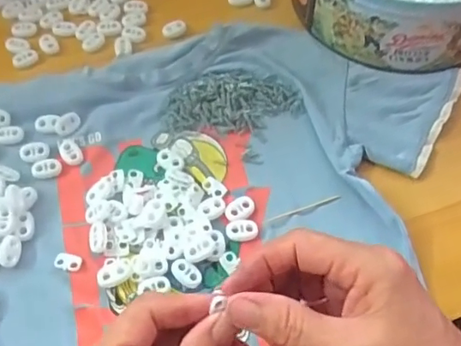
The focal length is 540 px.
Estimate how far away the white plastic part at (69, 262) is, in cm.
37.7
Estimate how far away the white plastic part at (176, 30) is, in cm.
48.6
